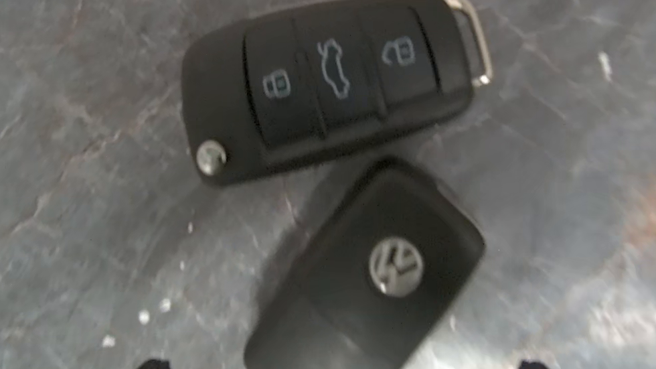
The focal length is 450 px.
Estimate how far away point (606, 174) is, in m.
0.11
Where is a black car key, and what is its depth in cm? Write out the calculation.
Pixel: (379, 275)
Edges: (302, 254), (417, 345)
Size in pixels = √((417 - 302)² + (345 - 254)²) = 147 px
Actual size ≈ 3.3 cm
Depth = focal length · actual size / size in pixels = 450 · 3.3 / 147 = 10.1 cm
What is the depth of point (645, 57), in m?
0.11
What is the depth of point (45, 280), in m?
0.13
